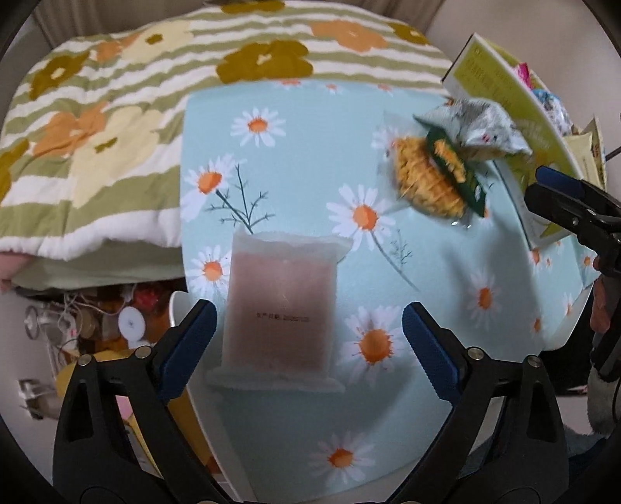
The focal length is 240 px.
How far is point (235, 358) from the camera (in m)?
0.119
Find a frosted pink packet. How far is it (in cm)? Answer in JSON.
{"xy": [280, 306], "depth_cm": 12.7}
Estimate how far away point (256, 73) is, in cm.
47.7
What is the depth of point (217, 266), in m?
0.161
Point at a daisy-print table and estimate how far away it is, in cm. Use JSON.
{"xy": [311, 155], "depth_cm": 20.4}
